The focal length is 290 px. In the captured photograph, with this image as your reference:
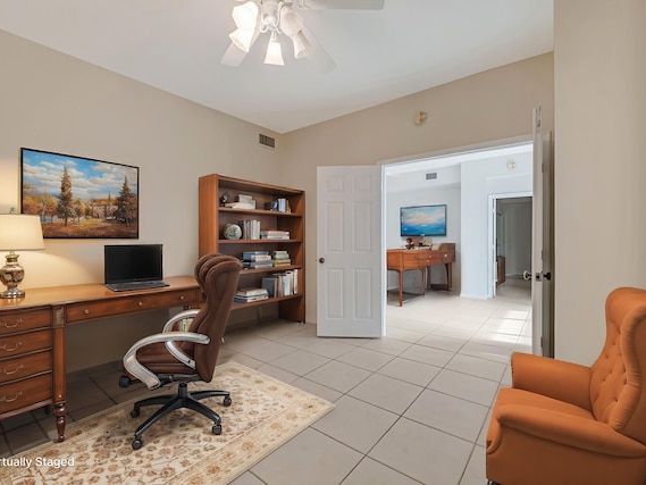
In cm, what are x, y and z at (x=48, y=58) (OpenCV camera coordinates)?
(-223, -150, 247)

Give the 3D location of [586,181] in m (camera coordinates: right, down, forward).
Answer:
(1.50, -0.35, 1.61)

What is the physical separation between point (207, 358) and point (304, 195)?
8.98 ft

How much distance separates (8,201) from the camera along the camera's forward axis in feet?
7.54

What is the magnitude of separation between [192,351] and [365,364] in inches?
63.5

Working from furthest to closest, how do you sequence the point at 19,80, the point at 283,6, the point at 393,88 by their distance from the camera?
the point at 393,88, the point at 19,80, the point at 283,6

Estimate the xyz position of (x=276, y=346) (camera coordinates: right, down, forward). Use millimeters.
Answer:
(-506, 1152, 3254)

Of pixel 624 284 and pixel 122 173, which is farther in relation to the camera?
pixel 122 173

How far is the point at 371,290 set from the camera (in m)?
3.58

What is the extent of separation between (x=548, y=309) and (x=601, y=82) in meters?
1.71

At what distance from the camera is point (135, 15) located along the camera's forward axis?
6.90ft

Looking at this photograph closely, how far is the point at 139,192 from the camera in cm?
297

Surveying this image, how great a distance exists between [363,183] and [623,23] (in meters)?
2.40

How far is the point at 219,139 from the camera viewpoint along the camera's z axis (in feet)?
12.0

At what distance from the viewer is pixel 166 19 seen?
2141 millimetres

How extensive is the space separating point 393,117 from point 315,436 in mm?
3264

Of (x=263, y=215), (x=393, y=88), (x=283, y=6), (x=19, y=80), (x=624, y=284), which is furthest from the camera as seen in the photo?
(x=263, y=215)

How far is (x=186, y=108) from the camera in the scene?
334 cm

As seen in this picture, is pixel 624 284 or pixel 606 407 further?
pixel 624 284

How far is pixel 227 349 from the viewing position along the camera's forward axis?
3.21 metres

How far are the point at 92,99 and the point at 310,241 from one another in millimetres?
2675

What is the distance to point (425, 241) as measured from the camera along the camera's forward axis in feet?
22.3

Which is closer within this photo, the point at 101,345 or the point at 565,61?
the point at 565,61
